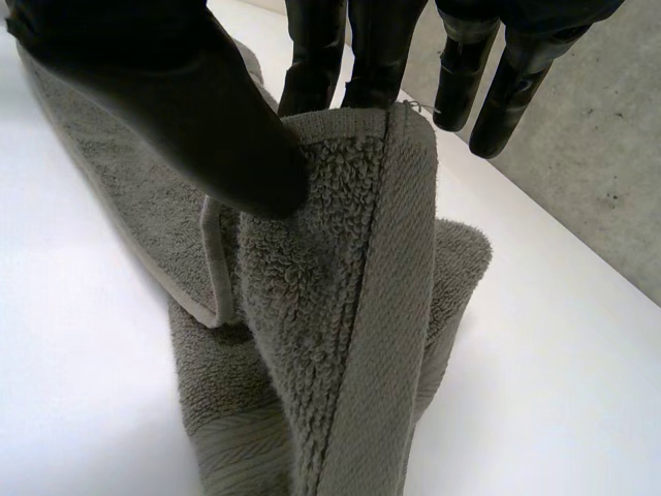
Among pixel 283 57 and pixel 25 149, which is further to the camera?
pixel 283 57

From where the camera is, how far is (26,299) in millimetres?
226

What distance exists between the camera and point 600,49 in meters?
0.592

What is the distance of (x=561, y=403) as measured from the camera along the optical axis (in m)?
0.346

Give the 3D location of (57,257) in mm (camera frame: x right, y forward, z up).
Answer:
(-166, 249, -8)

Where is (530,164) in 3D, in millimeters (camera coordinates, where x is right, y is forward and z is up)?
(343, 683, 135)

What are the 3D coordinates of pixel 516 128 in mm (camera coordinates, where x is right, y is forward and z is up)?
(326, 694, 199)

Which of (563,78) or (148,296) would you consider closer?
(148,296)

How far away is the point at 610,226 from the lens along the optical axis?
0.600 meters

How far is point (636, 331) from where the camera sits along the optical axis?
48.3 centimetres

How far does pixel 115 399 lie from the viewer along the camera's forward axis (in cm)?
20.6

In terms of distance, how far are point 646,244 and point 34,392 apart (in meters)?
0.706

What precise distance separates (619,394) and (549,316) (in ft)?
0.299

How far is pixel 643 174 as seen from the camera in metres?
0.564

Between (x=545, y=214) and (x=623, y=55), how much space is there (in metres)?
0.244

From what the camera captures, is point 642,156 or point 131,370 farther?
point 642,156

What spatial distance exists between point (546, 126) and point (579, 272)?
0.257 m

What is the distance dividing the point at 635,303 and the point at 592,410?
0.884 feet

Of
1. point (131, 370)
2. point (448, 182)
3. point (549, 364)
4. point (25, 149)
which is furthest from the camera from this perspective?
point (448, 182)

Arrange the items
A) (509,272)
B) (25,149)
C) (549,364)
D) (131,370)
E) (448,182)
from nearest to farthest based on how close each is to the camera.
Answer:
(131,370), (25,149), (549,364), (509,272), (448,182)

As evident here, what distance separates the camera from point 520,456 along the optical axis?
29.5cm

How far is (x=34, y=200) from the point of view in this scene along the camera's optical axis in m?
0.268

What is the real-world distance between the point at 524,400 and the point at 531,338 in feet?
0.266
